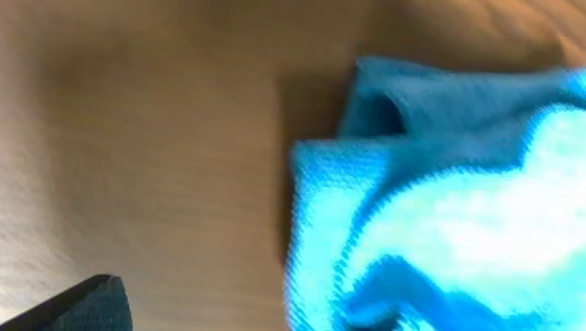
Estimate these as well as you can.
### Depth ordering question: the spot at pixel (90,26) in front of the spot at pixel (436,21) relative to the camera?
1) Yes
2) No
1

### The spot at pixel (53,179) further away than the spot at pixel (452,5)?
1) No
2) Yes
1

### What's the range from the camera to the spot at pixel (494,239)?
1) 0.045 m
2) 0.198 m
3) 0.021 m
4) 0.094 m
2

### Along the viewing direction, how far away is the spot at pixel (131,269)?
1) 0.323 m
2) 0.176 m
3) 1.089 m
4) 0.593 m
2

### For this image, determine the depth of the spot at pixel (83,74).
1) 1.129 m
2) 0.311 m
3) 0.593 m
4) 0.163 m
4

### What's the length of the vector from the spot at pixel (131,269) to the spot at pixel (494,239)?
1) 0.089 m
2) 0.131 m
2

